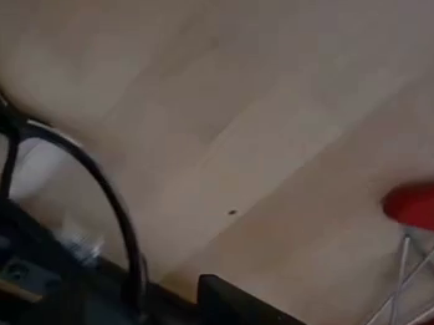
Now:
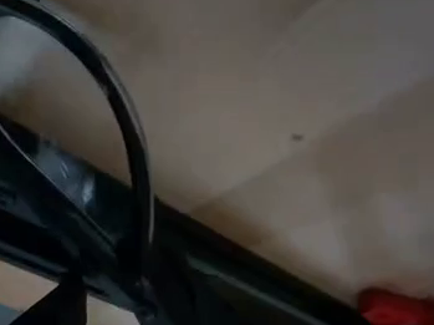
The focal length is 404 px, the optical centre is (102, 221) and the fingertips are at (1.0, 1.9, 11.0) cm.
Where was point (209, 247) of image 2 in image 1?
[177, 306]
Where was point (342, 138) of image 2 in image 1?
[261, 211]
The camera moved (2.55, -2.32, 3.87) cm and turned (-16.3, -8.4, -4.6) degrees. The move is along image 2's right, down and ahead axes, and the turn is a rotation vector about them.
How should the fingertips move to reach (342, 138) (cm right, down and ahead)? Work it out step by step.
Match in image 1: (261, 211)
Lens distortion: small
Without the rotation = (261, 211) rotated by (16.3, 8.4, 4.6) degrees = (349, 104)
Disparity in y = 104 − 138 = -34 px
Pixels from centre = 104 − 221 = -117 px
Depth = (focal length × move down − pixels from centre × move ahead) / disparity = (404 × (-2.32) − (-117) × 3.87) / (-34) = (-937.28 − (-452.79)) / (-34) = -484.49 / (-34) = 14.2 cm
Right of the camera ≈ 8.6 cm
Down from the camera ≈ -2.9 cm
From the fingertips = (right, down, depth) − fingertips = (8.6, -2.9, 14.2) − (1.0, 1.9, 11.0) = (7.6, -4.8, 3.2) cm
Is that point where the fingertips would close? no
